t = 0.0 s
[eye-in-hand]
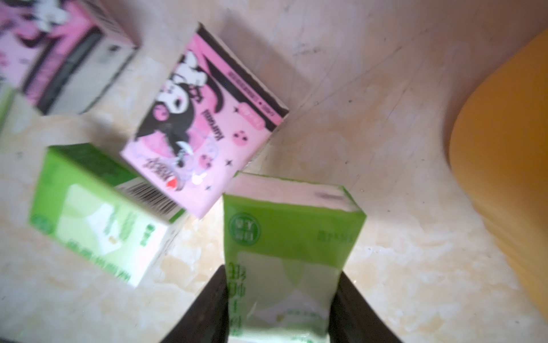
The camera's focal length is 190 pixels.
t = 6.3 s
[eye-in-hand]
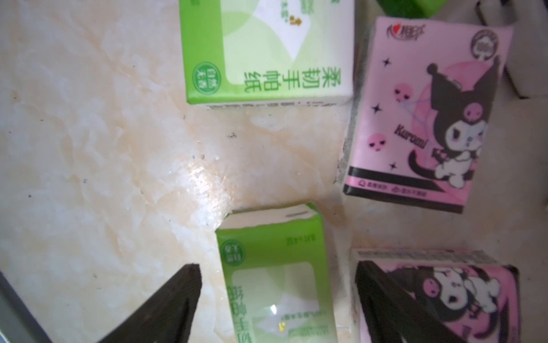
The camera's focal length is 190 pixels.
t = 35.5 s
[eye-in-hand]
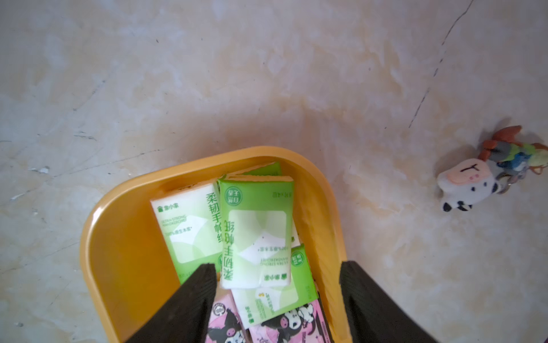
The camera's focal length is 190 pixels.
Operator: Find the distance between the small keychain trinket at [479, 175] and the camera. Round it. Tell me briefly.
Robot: 19 centimeters from the camera.
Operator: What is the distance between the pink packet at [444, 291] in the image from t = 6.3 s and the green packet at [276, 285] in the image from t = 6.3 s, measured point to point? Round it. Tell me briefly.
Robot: Approximately 8 centimeters.
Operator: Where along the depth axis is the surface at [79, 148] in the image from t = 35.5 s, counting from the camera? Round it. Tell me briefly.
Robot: 17 centimeters or so.
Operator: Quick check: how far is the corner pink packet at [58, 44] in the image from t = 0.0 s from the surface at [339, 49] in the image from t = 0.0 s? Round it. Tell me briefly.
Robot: Estimated: 13 centimeters.
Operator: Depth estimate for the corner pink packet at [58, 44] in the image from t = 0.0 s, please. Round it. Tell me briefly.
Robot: 8 centimeters from the camera.
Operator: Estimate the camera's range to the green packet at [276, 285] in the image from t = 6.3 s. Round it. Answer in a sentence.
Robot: It's about 9 centimeters away.
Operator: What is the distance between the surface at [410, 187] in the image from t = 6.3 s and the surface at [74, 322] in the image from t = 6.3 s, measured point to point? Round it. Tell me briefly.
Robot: About 23 centimeters.
